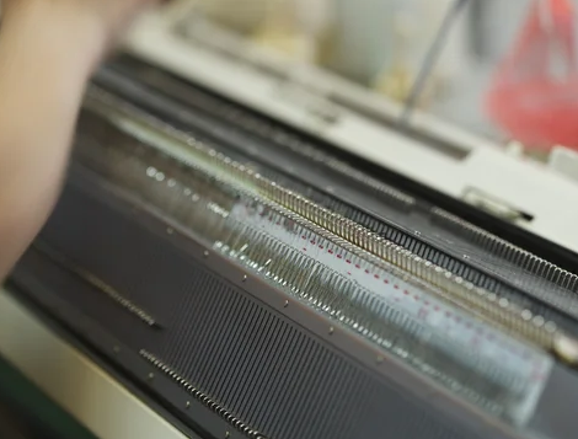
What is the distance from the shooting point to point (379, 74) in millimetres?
1143

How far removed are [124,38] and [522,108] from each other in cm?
51

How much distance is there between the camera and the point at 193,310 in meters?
0.69

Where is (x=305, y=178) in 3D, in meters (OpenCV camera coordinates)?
(0.02, -0.04, 0.76)

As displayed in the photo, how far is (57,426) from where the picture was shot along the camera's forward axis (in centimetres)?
85

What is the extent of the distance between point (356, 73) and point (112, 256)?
1.74 feet

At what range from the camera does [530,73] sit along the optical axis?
3.62 feet

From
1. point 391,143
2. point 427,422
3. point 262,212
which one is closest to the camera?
point 427,422

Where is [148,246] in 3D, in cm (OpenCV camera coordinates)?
(-13, 3, 75)

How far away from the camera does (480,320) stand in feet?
1.84

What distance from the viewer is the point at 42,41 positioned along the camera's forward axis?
71 cm

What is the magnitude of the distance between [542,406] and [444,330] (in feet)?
0.29

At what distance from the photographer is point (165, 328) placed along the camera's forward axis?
71 centimetres

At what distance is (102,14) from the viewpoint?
31.1 inches

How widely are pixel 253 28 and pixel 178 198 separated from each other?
52cm

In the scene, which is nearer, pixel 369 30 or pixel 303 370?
pixel 303 370

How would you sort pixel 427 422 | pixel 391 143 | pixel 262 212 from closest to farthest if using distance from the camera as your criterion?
1. pixel 427 422
2. pixel 262 212
3. pixel 391 143

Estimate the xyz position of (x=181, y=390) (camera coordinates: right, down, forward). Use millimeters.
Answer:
(-92, 146, 687)

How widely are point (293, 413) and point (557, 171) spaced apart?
385 mm

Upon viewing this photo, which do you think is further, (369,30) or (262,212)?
(369,30)

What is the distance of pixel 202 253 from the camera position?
0.70 meters

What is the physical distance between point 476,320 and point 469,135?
0.39 m

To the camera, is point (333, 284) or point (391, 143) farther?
point (391, 143)
